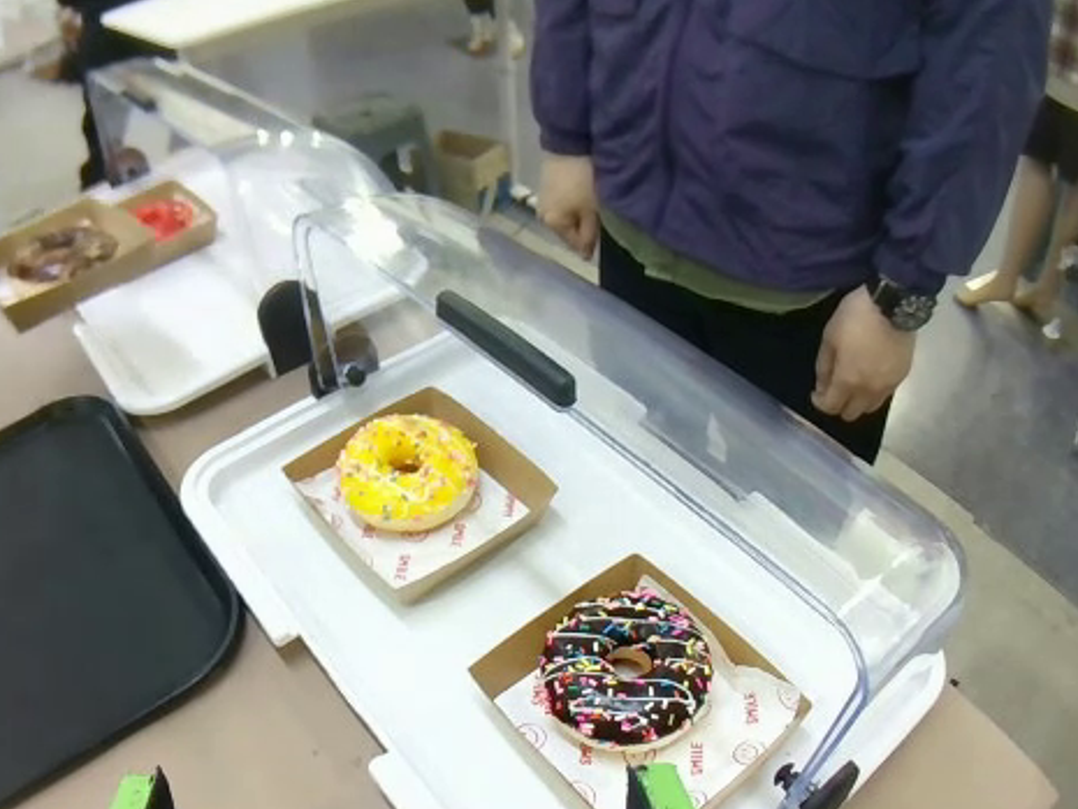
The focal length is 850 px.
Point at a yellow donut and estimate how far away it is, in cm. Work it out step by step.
Position in the image: (409, 469)
Endpoints: (339, 474), (476, 474)
Apparent span = 476 − 339 = 137 px
Actual span ≈ 9.2 cm
Distance from the camera = focal length × actual span / apparent span = 850 × 9.2 / 137 = 57.1 cm
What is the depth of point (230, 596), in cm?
56.1
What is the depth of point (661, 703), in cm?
42.9
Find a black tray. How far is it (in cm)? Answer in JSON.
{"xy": [47, 599], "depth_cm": 58.9}
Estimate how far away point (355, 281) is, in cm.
67.5
